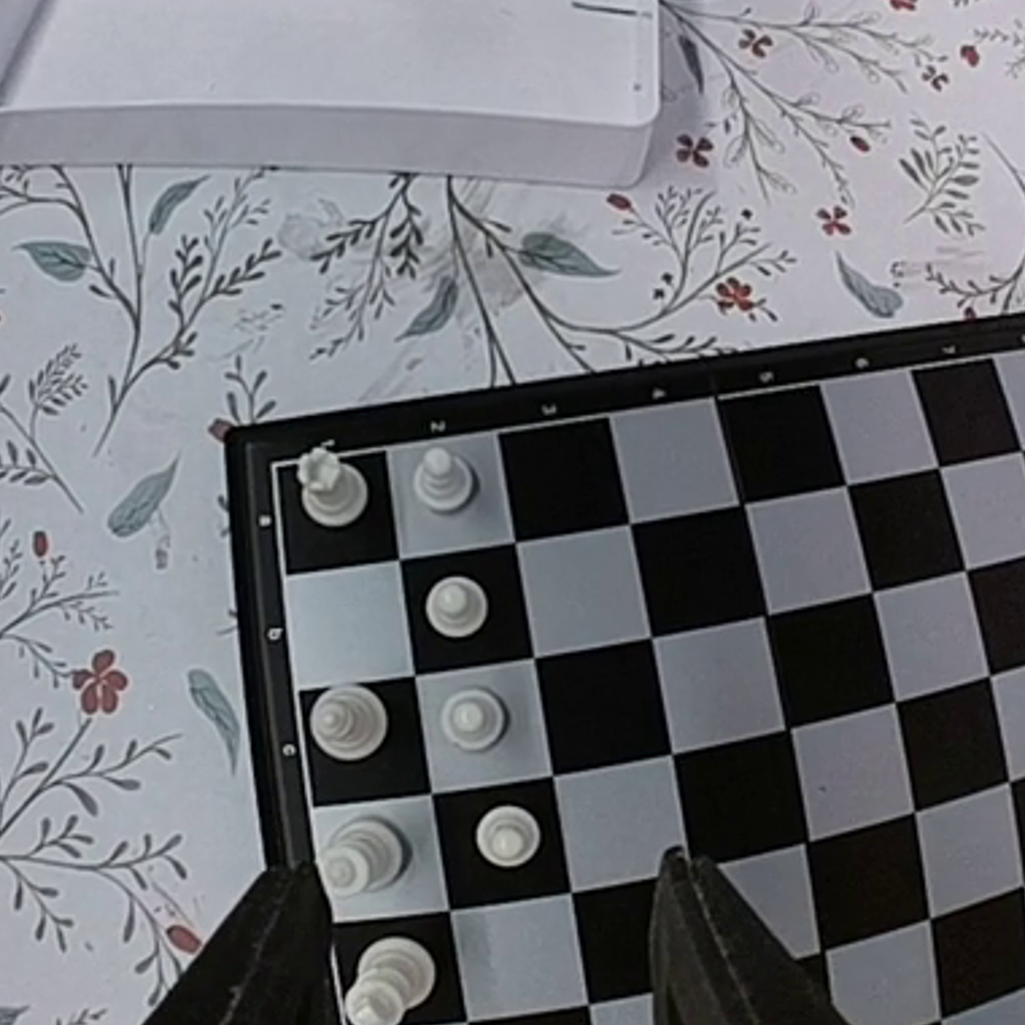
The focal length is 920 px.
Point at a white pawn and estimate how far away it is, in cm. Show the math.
Location: (346, 721)
Edge pixels: (323, 696), (376, 750)
Size in pixels = sqrt((376 - 323)^2 + (750 - 696)^2) = 76 px
True size ≈ 1.9 cm
Distance = focal length * true size / size in pixels = 920 * 1.9 / 76 = 23.0 cm
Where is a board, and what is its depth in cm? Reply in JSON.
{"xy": [832, 629], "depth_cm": 23.4}
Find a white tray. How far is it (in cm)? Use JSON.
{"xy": [190, 6], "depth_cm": 33.5}
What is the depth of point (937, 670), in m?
0.229
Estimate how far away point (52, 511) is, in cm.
27.0
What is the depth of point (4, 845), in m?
0.236
